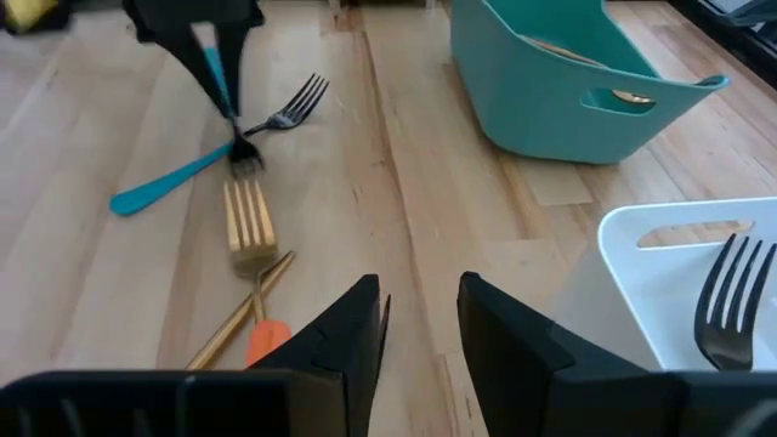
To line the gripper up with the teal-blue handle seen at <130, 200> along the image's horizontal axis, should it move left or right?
left
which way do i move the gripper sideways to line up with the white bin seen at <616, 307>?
right
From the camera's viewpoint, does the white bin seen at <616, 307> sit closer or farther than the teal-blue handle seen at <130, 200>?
closer
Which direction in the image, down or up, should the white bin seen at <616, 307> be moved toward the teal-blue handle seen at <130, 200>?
up
